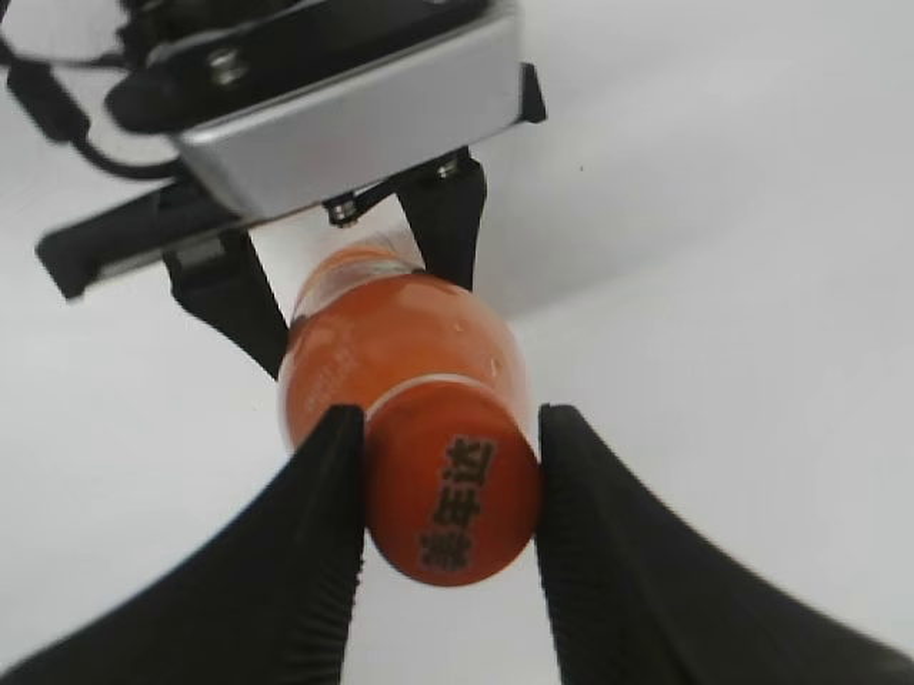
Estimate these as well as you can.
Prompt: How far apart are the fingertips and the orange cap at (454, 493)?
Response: 13 mm

